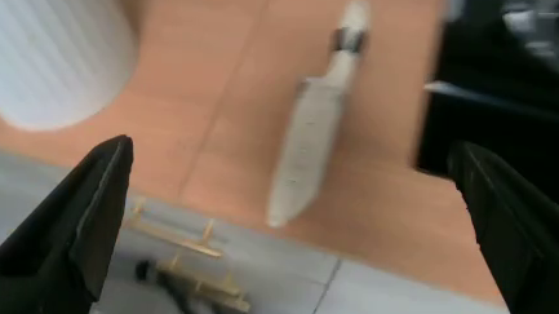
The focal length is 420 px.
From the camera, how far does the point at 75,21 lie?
1.141 ft

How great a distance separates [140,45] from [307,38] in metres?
0.178

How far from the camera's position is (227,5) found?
469 millimetres

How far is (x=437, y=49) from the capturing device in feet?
1.424

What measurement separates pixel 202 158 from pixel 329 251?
0.458 feet

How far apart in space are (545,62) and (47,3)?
0.448 meters

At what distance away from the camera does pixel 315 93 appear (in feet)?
1.337

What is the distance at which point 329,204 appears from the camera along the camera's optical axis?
0.364m

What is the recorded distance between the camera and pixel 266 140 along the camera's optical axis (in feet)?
1.285

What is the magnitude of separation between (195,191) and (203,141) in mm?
50

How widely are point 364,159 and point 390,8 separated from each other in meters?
0.185

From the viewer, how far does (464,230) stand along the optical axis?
1.160ft

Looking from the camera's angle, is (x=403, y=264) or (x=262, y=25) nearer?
(x=403, y=264)

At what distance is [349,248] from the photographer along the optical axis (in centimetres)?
34.8

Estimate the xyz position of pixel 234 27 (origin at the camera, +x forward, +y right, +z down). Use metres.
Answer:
(0.454, -0.048, -0.138)

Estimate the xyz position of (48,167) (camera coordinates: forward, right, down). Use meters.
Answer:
(0.399, -0.222, 0.010)

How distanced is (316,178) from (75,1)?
249 mm

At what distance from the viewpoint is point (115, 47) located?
0.400m

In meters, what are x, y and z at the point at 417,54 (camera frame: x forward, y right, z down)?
(0.432, 0.138, -0.102)
